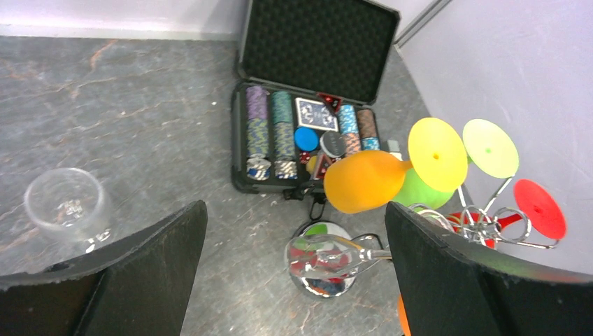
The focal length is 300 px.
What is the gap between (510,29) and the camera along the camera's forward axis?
731 millimetres

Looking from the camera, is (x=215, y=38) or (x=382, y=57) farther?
(x=382, y=57)

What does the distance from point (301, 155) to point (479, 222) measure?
12.97 inches

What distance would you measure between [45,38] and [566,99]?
1.031 m

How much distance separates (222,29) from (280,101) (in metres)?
0.228

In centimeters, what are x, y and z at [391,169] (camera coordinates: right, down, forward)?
(10.3, 0.0, 34.7)

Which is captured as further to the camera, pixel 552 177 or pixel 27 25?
pixel 552 177

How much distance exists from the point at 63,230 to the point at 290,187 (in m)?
0.332

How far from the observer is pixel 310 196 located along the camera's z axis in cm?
61.1

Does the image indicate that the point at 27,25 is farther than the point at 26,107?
Yes

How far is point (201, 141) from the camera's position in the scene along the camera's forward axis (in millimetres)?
549

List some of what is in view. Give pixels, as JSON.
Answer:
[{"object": "hanging clear glass", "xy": [336, 256]}]

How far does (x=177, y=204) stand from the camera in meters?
0.494

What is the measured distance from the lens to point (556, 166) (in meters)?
0.711

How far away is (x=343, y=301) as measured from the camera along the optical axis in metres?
0.568

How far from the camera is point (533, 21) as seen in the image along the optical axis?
2.273 ft

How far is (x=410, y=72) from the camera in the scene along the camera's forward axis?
93.2 centimetres

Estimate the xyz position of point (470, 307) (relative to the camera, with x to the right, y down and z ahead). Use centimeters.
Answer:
(4.2, 3.5, 7.5)
